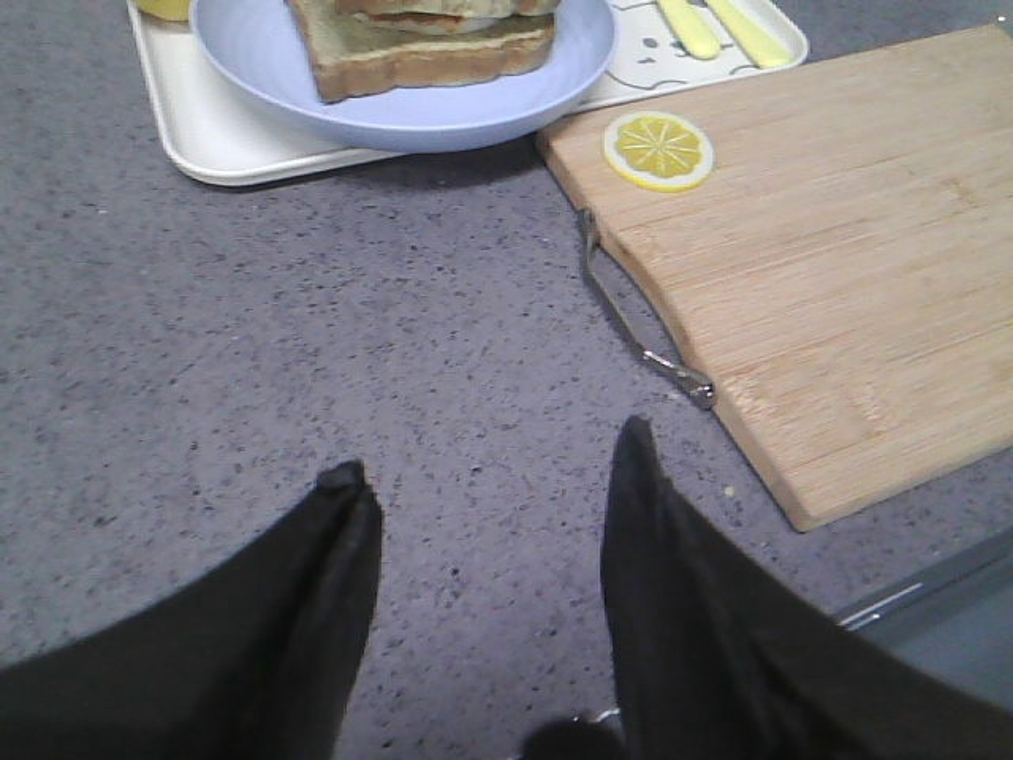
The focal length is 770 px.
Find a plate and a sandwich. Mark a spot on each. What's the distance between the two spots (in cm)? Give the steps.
Plate: pixel (250, 40), depth ≈ 43.5 cm
Sandwich: pixel (368, 46), depth ≈ 39.8 cm
Difference across the image ≈ 7.4 cm
Depth difference = 43.5 − 39.8 = 3.7 cm
Straight-line distance = √(difference across the image² + depth difference²) = √(7.4² + 3.7²) = 8.3 cm
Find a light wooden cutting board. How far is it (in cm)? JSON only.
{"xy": [831, 276], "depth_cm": 36.1}
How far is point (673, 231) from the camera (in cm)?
36.9
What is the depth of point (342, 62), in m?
0.390
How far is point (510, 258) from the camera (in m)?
0.372
